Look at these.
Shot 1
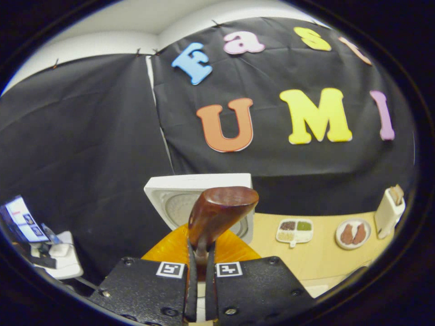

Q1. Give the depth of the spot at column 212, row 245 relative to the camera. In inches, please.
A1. Maybe 4 in.

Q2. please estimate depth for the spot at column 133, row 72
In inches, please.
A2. 28 in.

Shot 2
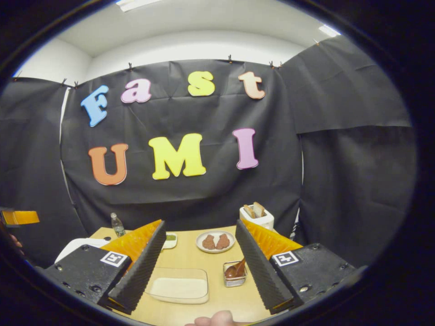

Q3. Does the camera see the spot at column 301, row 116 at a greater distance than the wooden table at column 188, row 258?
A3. yes

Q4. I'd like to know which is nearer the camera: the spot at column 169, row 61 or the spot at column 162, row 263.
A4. The closer one is the spot at column 162, row 263.

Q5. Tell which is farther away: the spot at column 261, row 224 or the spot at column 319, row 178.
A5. It would be the spot at column 319, row 178.

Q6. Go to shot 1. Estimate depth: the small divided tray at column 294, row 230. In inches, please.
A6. Close to 19 in.

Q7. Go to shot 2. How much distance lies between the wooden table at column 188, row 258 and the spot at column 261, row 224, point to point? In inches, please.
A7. Somewhere around 14 in.

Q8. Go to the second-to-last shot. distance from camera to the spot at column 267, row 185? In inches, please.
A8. That's 28 in.

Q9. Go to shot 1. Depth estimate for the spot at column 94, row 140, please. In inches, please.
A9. About 28 in from the camera.

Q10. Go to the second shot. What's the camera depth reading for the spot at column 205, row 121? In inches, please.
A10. Somewhere near 37 in.

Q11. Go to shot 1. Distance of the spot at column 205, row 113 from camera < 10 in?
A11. no

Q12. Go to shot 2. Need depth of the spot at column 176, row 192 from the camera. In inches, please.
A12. 35 in, roughly.

